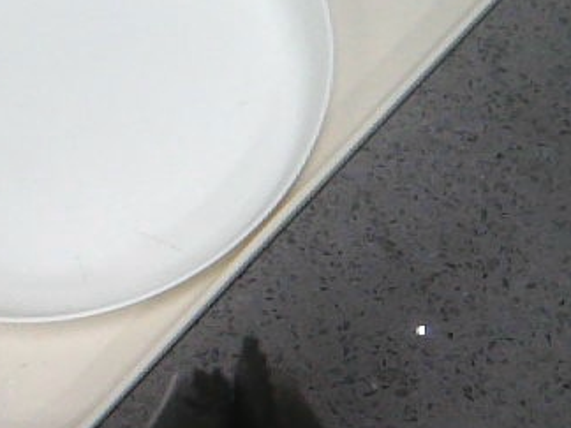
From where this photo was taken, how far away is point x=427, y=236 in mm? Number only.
279
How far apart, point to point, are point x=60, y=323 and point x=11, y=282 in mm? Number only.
21
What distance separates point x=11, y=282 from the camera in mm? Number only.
273
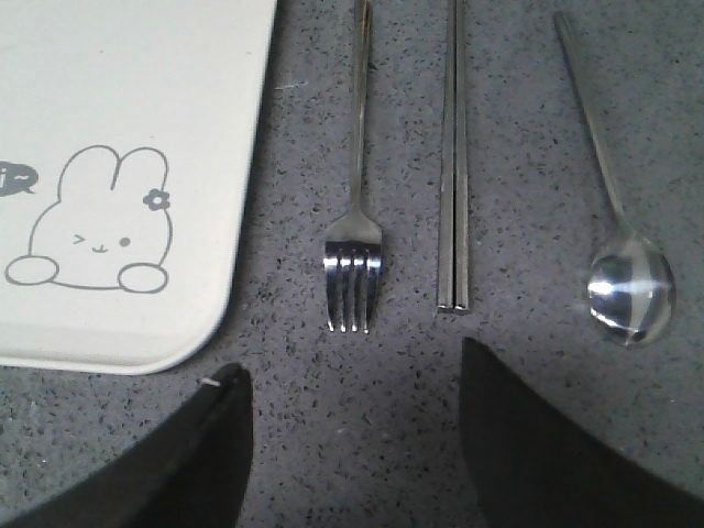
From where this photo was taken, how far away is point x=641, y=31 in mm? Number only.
295
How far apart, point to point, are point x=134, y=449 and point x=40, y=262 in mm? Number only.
182
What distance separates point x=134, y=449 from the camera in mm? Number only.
80
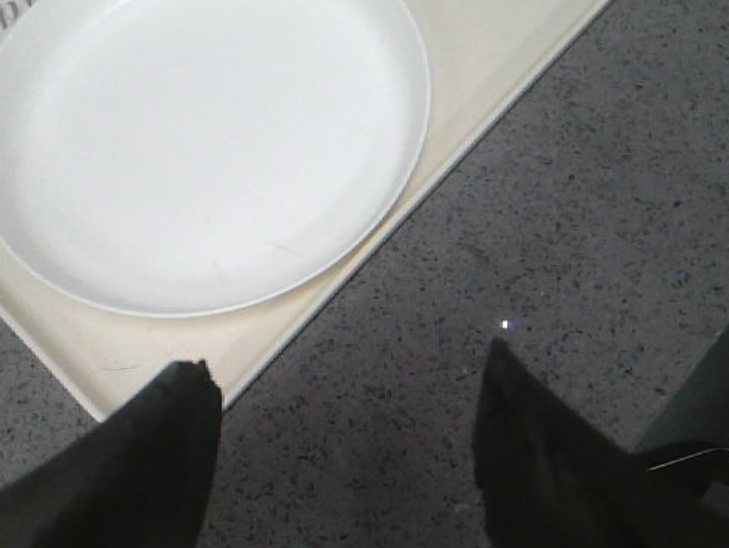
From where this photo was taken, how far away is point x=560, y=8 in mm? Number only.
314
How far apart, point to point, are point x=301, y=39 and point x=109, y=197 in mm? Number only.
106
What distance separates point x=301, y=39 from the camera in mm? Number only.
315
